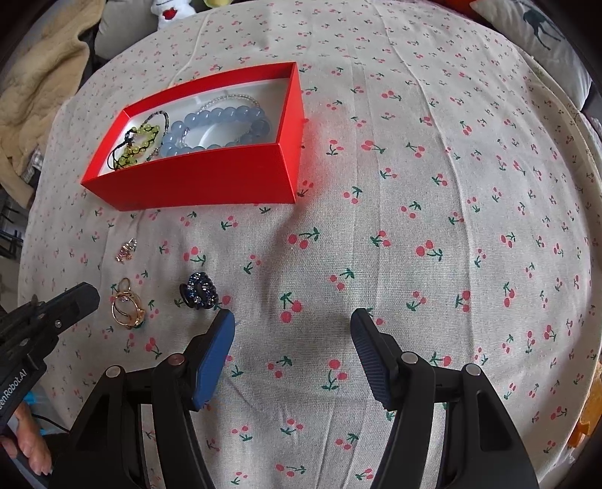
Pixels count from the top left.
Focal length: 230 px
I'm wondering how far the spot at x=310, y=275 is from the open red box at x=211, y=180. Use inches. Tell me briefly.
Estimated: 3.2 inches.
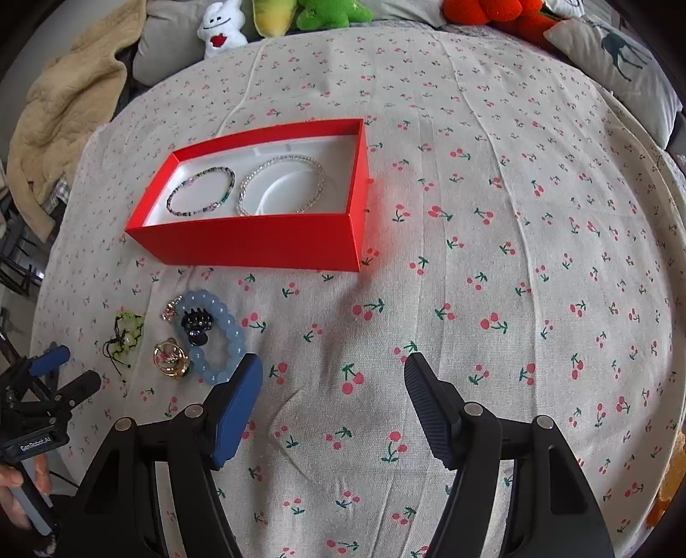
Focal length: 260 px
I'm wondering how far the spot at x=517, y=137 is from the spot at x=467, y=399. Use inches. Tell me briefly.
Estimated: 10.1 inches.
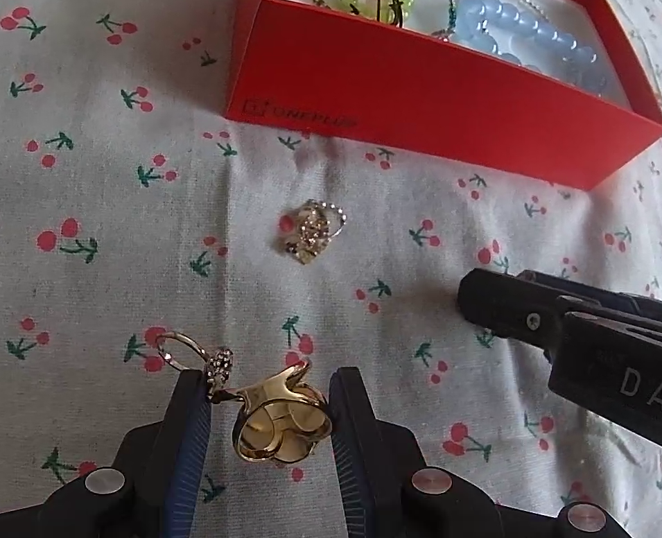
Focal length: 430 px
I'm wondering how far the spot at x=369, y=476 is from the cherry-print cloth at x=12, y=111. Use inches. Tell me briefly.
Estimated: 5.9 inches.
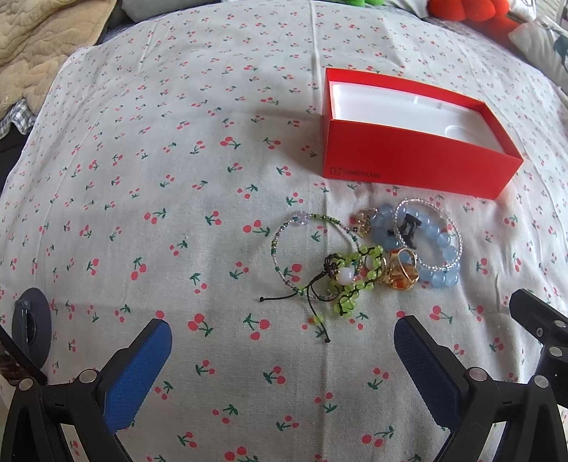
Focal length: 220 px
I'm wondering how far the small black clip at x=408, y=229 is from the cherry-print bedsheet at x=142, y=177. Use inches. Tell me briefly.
Estimated: 8.8 inches.
